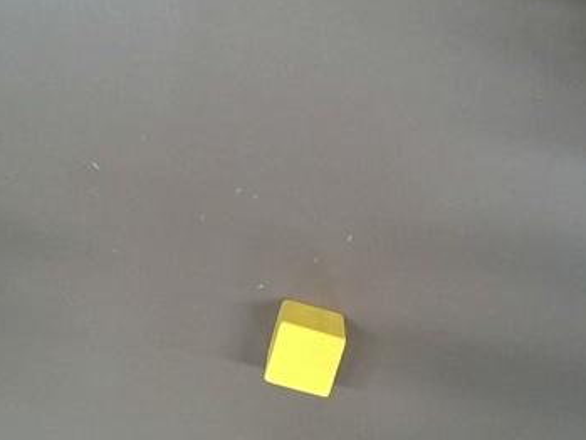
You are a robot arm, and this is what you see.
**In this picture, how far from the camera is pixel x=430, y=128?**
47.3 centimetres

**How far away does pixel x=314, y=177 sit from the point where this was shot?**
48.4 centimetres

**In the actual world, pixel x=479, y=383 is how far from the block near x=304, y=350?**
15.5 centimetres

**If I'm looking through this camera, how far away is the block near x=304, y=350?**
46.6 centimetres

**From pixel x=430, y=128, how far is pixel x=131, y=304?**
26.7 centimetres

